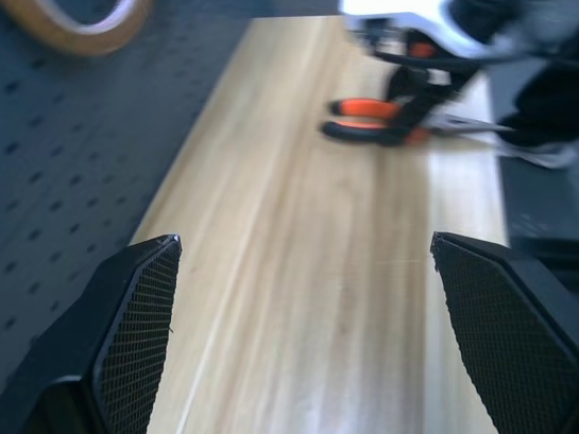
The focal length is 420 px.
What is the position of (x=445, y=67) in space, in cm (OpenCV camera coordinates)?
(11.1, -10.7, 29.9)

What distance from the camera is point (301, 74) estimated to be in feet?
1.608

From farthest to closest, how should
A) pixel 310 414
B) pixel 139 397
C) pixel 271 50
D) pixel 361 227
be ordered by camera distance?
pixel 271 50 → pixel 361 227 → pixel 310 414 → pixel 139 397

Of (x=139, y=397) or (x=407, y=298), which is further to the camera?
(x=407, y=298)

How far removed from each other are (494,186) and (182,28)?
0.320 meters

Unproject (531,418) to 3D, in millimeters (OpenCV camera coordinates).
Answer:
(39, 33, 69)

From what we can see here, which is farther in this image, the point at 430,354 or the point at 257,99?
the point at 257,99

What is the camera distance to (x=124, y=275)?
7.5 cm

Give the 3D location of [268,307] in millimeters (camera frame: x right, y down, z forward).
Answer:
(-15, 64, 298)

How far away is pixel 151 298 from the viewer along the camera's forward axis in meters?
0.082

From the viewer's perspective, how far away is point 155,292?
0.084 metres

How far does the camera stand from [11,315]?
9.47 inches

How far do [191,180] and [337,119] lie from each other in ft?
0.520

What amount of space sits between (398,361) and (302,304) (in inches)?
2.89

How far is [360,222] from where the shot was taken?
0.336m

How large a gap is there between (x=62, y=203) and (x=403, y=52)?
0.264 metres

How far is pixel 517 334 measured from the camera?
7.2cm

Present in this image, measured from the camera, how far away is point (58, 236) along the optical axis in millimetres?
272

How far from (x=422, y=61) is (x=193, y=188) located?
21.9 cm

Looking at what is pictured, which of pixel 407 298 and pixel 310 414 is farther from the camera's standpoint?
pixel 407 298

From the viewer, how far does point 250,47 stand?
0.544m

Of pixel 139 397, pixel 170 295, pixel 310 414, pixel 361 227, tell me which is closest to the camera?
pixel 139 397

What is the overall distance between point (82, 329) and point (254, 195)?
12.18 inches
